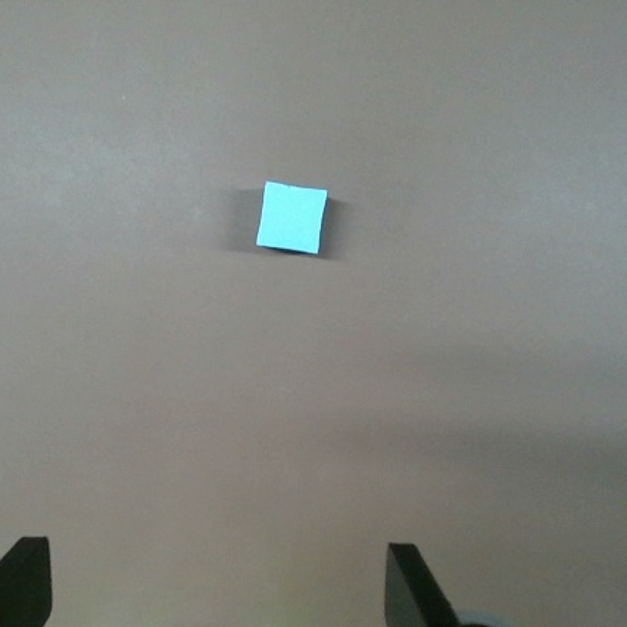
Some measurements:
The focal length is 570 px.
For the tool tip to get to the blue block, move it 43 mm right, 160 mm up and 389 mm forward.
